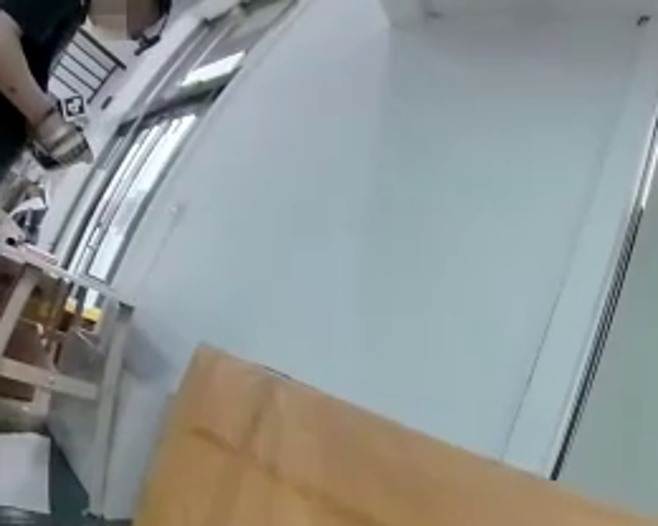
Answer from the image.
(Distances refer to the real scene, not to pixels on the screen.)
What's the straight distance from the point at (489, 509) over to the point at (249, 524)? 0.66 m.
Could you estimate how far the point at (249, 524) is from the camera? 0.92 m.
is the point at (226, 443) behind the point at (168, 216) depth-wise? No.
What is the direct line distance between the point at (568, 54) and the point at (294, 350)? 1.39 m.
